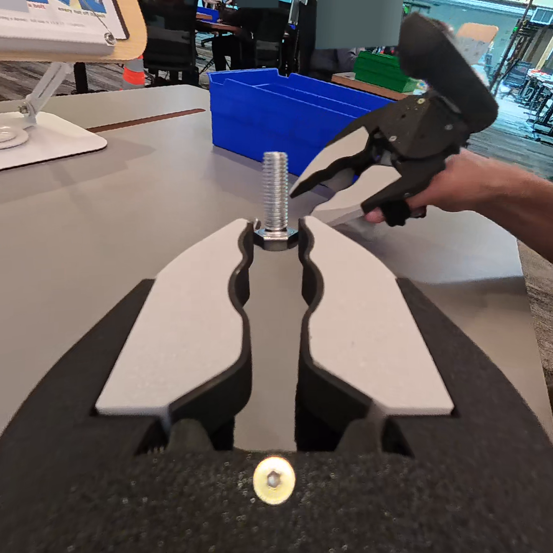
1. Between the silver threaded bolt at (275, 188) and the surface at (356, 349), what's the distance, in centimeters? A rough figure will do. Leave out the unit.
7
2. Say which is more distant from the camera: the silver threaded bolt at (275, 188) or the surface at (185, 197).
surface at (185, 197)
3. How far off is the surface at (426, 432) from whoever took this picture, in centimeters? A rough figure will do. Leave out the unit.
6
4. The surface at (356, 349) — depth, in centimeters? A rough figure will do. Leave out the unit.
8
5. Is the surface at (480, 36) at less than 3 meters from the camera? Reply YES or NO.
YES
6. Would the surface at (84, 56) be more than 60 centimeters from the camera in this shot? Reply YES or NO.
NO
